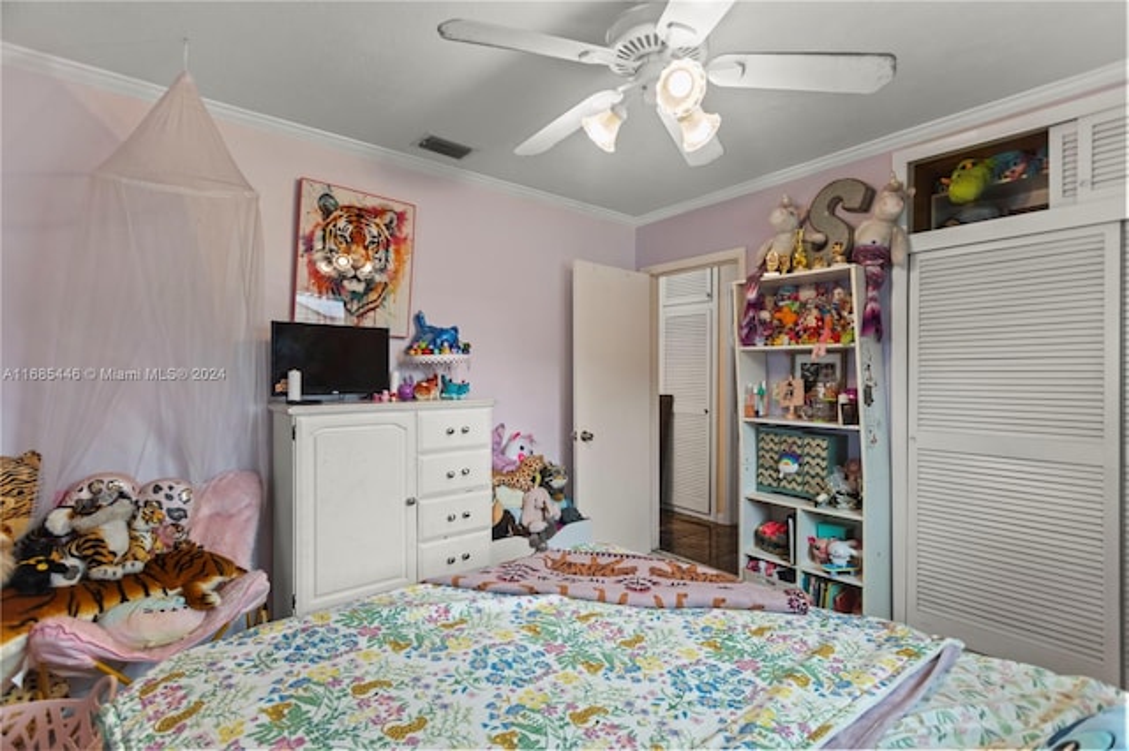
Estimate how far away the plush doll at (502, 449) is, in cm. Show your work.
Opposite edges: (503, 423), (503, 472)
Physical span ≈ 30.4 cm
Apparent span = 472 − 423 = 49 px
Focal length ≈ 550 px
Depth = focal length × physical span / apparent span = 550 × 30.4 / 49 = 341.2 cm
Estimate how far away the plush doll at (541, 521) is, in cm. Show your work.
Opposite edges: (543, 486), (536, 550)
Physical span ≈ 37.8 cm
Apparent span = √((543 − 536)² + (550 − 486)²) = 64 px
Depth = focal length × physical span / apparent span = 550 × 37.8 / 64 = 324.8 cm
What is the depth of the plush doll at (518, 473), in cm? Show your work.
Opposite edges: (493, 485), (546, 462)
Physical span ≈ 34.9 cm
Apparent span = √((546 − 493)² + (485 − 462)²) = 58 px
Depth = focal length × physical span / apparent span = 550 × 34.9 / 58 = 330.9 cm
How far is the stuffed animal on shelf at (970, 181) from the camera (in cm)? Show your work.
Opposite edges: (944, 180), (991, 180)
Physical span ≈ 21.7 cm
Apparent span = 991 − 944 = 47 px
Depth = focal length × physical span / apparent span = 550 × 21.7 / 47 = 253.9 cm
